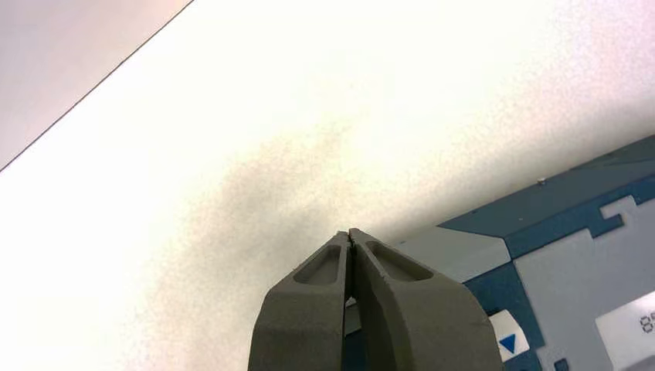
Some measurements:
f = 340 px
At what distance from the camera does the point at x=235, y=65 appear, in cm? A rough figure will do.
around 23 centimeters

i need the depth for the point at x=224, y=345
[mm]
around 214 millimeters

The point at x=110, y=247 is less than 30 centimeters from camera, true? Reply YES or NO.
YES

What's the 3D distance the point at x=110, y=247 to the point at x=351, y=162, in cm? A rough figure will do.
around 17 centimeters

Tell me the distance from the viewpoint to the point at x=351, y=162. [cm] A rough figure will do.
around 23 centimeters

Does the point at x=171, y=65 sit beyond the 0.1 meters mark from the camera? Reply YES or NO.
YES

